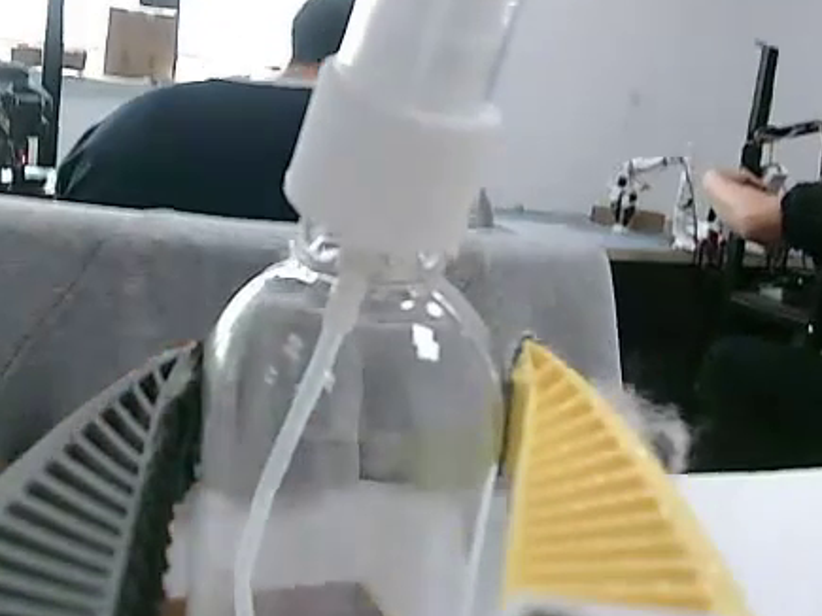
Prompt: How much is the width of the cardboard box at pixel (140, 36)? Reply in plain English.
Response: Best guess: 0.21 meters.

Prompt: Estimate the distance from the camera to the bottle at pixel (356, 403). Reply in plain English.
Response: I'd say 0.11 meters.

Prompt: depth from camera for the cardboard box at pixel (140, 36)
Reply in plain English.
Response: Estimated at 2.66 meters.

